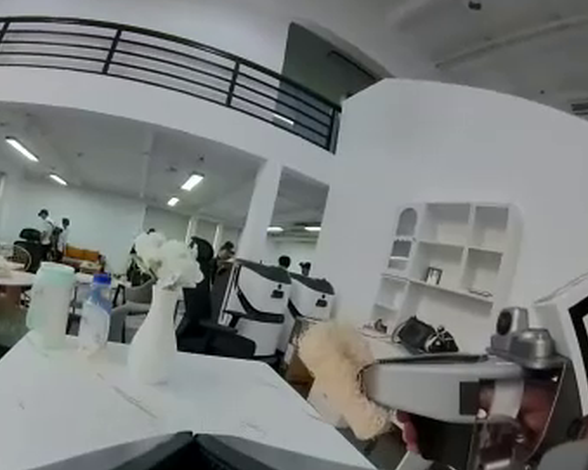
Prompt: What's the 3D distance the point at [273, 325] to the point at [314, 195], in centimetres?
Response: about 248 centimeters

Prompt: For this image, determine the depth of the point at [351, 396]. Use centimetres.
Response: about 17 centimeters

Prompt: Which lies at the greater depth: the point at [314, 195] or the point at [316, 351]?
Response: the point at [314, 195]

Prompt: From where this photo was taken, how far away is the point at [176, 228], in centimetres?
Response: about 497 centimeters

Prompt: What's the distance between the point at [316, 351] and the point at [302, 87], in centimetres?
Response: about 438 centimeters

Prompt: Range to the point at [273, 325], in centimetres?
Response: about 235 centimeters

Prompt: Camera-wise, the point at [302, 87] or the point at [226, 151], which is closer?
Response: the point at [226, 151]

